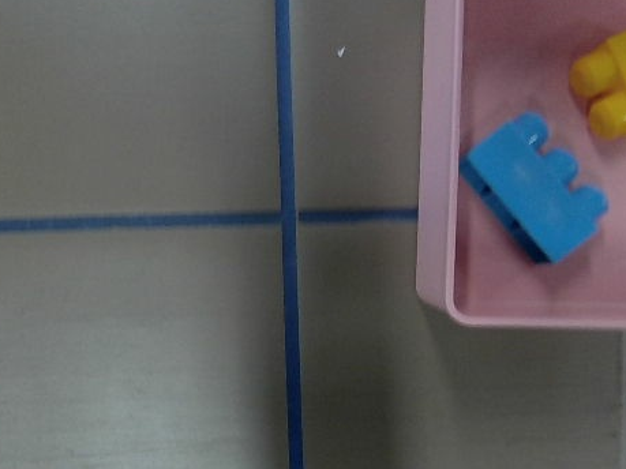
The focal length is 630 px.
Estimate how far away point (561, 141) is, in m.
0.45
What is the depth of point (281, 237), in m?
0.45
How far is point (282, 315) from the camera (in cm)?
45.1
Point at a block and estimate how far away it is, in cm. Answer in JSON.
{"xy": [523, 183], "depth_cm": 41.2}
